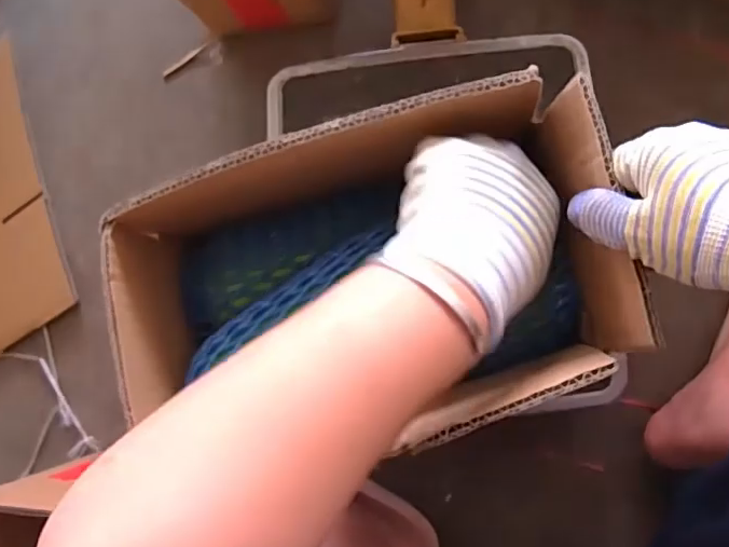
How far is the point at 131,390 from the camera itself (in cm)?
32.8

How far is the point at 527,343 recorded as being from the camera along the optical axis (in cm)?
38.1

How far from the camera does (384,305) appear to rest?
25.0 cm

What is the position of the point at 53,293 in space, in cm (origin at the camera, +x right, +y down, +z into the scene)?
(-36.5, 2.1, 71.0)

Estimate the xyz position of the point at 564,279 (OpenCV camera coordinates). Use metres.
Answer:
(0.117, 0.004, 0.377)

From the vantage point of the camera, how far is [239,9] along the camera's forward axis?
2.120 feet

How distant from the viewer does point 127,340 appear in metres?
0.34

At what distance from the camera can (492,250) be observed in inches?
11.09

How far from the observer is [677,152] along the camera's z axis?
260 millimetres

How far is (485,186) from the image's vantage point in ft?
0.98

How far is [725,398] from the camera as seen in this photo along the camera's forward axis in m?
0.48
